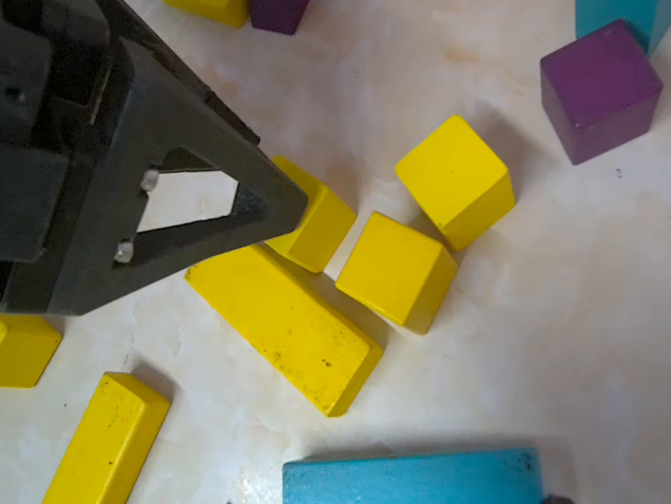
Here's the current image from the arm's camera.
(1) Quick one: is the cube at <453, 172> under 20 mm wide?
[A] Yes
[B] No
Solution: [B] No
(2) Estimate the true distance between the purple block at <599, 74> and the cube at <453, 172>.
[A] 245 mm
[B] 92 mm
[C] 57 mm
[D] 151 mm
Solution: [C] 57 mm
